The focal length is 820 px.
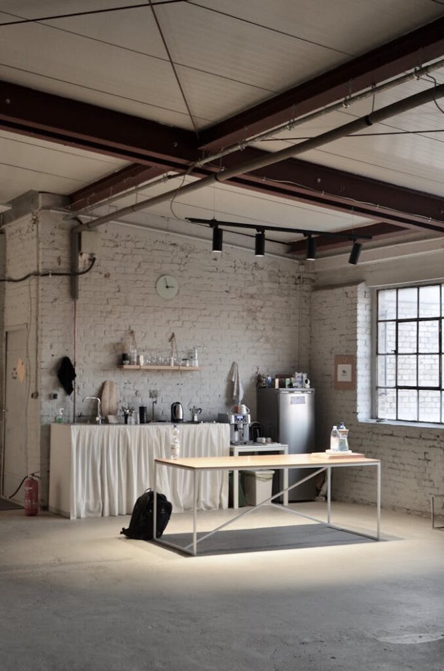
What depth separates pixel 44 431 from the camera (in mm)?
9500

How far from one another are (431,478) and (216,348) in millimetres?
3179

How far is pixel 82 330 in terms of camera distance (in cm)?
980

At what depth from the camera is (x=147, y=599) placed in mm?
5727

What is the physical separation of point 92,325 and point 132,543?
3049 millimetres

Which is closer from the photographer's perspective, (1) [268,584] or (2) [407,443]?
(1) [268,584]

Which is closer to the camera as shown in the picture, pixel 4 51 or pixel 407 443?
pixel 4 51

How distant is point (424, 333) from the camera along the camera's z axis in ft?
32.8

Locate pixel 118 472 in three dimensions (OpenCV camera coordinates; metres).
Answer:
(-1.17, 1.56, 9.30)

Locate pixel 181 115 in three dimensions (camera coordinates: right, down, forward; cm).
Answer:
(-32, -172, 641)

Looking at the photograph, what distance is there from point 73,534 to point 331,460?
267 cm

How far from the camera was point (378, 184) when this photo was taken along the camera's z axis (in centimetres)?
812

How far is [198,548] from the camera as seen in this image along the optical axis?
7.55 meters

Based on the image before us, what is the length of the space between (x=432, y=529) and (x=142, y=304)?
4.34 meters

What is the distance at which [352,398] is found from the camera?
421 inches

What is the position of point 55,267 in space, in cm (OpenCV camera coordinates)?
(-197, -81, 968)

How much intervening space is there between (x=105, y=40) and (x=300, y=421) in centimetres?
661

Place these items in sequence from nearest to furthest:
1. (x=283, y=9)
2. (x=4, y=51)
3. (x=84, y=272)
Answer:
(x=283, y=9) < (x=4, y=51) < (x=84, y=272)

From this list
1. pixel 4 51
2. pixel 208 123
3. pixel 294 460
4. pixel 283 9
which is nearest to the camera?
pixel 283 9

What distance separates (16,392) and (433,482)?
5211 millimetres

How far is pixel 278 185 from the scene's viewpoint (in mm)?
7500

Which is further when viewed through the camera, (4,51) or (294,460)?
(294,460)

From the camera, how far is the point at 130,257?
33.4 ft
